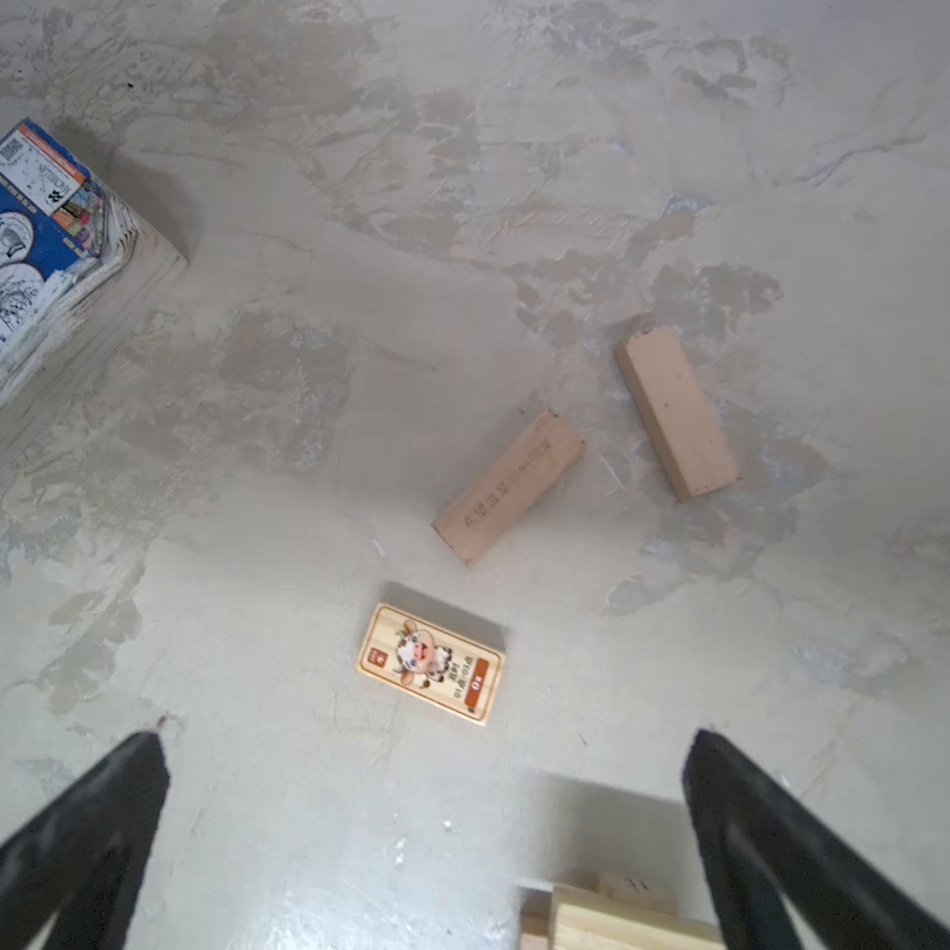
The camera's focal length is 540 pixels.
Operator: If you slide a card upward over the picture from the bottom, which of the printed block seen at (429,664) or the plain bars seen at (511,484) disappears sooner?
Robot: The printed block
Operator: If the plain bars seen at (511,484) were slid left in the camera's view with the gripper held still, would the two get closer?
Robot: Yes
